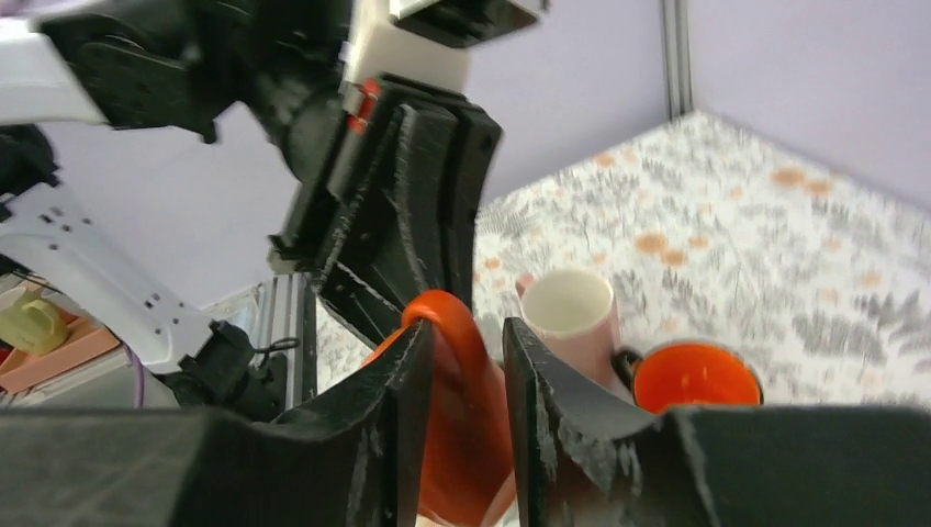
Give me the range from the camera to the orange-red mug at pixel (467,469).
Options: 24.2 cm | 13.7 cm | 4.4 cm | 7.8 cm

13.7 cm

